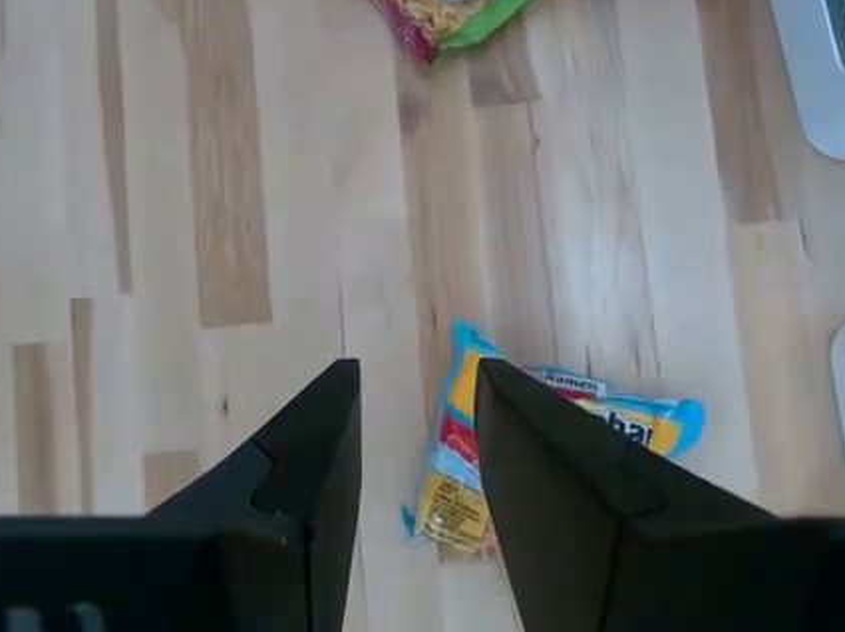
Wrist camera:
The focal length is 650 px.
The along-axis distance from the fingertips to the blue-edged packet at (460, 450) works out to 7 inches.
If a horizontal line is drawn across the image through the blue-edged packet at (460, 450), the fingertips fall above it.
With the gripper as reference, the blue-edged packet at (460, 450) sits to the right.
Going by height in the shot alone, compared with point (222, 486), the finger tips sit higher.
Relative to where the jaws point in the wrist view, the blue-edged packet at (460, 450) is 6 inches down.
